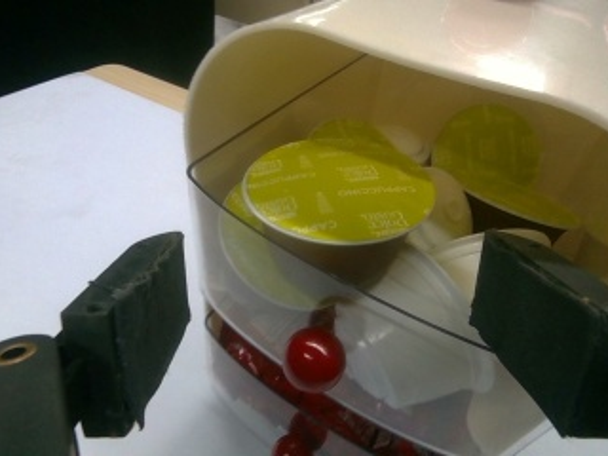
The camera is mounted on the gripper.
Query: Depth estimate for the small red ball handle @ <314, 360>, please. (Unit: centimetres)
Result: about 10.8 centimeters
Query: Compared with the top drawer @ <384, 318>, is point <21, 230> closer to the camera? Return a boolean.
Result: false
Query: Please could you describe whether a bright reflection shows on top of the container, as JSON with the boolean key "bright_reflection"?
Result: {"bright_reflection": true}
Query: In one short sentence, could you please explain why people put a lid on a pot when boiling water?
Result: A lid keeps the heat in, so the water boils sooner.
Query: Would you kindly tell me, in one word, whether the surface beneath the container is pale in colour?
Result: Yes
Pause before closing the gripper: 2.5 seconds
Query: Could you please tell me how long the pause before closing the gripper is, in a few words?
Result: 2.5 seconds
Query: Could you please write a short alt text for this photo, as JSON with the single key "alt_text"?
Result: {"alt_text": "A gripper in front of a small cream container with clear drawers, the upper one holding capsules with green lids."}
